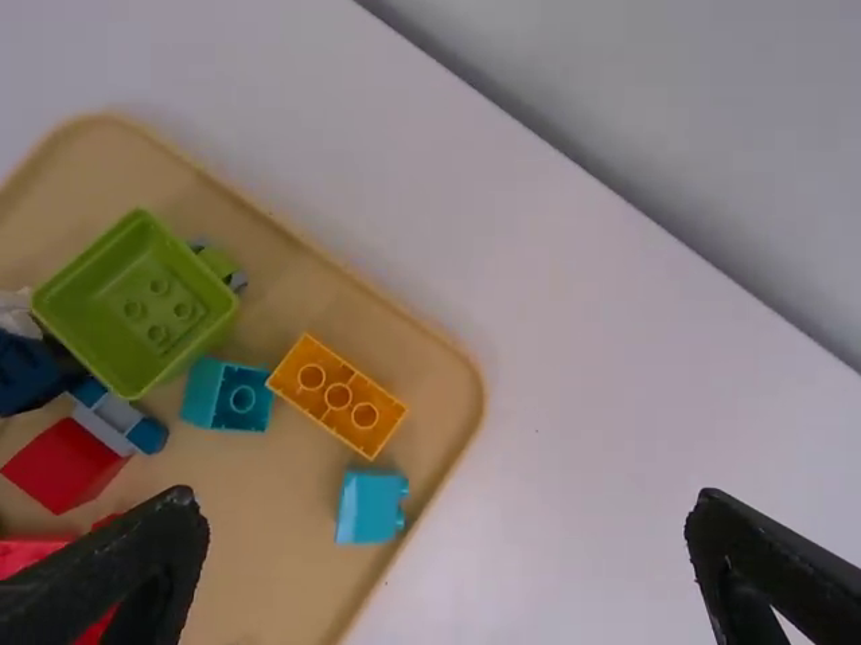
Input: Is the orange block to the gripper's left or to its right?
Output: left
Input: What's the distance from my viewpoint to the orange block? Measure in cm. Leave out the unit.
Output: 26.2
